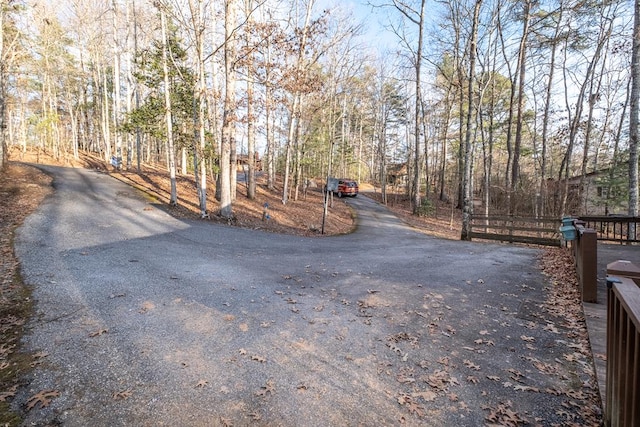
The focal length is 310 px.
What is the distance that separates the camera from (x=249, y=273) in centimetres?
620

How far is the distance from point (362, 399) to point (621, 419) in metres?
1.68

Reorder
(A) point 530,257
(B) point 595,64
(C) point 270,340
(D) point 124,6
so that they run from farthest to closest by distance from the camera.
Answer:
(D) point 124,6
(B) point 595,64
(A) point 530,257
(C) point 270,340

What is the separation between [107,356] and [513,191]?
18.1 m

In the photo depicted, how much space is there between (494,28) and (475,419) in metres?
18.2

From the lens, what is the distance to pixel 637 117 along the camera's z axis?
9.41 metres

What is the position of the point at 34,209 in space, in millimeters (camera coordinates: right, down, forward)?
(-9137, -128, 10047)

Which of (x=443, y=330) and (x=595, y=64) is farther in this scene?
(x=595, y=64)

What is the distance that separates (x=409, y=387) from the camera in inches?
113

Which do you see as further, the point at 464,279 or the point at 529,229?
the point at 529,229

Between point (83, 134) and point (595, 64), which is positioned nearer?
point (595, 64)

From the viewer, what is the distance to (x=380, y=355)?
11.1 ft

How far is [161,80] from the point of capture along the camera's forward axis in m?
13.9

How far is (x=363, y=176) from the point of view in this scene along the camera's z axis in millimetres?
42969

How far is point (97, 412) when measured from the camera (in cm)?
241

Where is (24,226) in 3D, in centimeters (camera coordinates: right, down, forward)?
(-770, 34, 818)

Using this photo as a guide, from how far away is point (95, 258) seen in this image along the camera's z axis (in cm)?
631

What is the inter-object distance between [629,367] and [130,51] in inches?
1009

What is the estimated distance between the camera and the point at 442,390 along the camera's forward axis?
9.31ft

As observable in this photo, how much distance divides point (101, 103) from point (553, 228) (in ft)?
118

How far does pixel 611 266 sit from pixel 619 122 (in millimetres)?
26143

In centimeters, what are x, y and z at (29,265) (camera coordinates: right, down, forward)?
(-518, 93, 560)

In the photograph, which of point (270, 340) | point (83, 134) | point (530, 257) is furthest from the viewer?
point (83, 134)
